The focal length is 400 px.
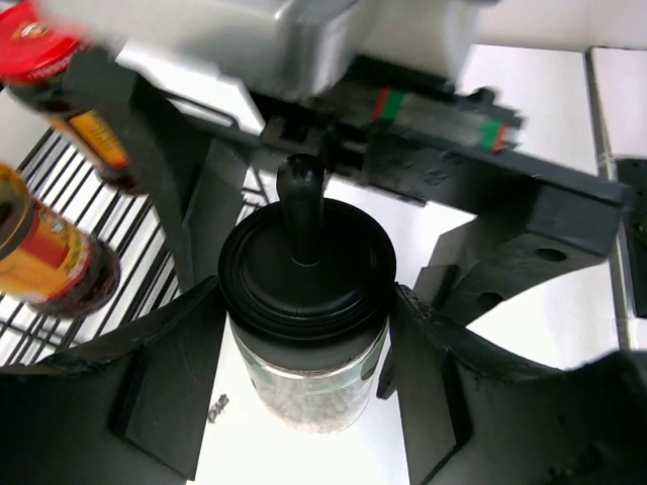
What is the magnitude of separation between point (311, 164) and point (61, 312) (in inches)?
9.86

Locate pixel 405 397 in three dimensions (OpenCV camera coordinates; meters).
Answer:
(0.025, 0.047, 0.122)

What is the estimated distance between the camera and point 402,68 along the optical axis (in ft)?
0.309

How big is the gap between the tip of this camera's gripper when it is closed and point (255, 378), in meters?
0.044

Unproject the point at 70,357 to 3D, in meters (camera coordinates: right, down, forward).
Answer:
(-0.052, 0.023, 0.080)

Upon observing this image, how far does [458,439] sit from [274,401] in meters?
0.101

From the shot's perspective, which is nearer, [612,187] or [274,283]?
[612,187]

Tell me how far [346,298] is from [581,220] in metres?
0.069

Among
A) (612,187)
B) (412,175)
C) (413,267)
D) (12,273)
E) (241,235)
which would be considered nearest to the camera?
(612,187)

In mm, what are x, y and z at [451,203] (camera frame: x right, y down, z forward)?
(41, -14, 127)

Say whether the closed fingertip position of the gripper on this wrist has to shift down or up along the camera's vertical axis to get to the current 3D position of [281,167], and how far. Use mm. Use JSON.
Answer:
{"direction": "up", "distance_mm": 38}

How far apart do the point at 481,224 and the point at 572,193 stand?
3.3cm

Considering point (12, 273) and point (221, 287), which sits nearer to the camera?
point (221, 287)

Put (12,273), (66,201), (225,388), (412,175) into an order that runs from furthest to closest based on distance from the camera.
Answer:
(66,201) > (225,388) > (12,273) > (412,175)

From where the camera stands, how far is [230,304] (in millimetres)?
129

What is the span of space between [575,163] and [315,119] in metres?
0.476

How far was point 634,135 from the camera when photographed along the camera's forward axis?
0.487 metres

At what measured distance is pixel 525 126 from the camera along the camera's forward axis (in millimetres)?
516

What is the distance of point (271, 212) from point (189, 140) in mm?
38

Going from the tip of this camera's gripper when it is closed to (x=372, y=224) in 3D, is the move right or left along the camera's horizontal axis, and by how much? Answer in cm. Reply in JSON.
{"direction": "right", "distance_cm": 2.4}

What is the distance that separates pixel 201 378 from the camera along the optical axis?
0.125 m

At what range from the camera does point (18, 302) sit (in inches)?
17.81

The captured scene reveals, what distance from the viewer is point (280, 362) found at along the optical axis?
0.133 meters

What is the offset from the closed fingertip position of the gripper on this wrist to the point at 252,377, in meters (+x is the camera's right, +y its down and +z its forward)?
(-0.024, 0.038, 0.016)

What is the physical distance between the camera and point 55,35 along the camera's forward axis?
223 millimetres

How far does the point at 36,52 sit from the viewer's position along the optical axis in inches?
8.59

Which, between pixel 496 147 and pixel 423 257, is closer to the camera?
pixel 496 147
